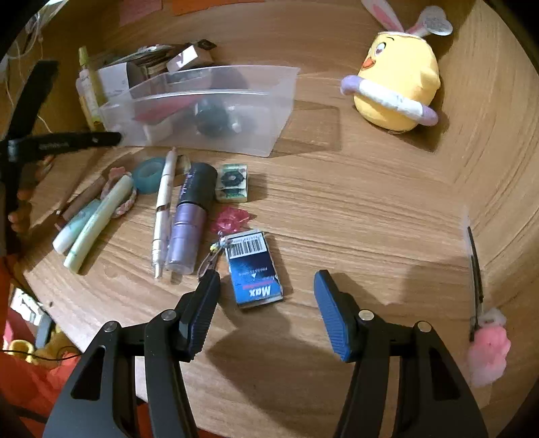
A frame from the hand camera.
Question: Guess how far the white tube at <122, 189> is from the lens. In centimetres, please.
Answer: Estimated at 16.5 cm.

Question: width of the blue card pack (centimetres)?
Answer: Probably around 2.7 cm.

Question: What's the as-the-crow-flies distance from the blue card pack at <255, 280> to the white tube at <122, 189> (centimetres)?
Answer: Roughly 15.4 cm in a straight line.

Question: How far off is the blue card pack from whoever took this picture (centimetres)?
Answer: Depth: 12.0 cm.

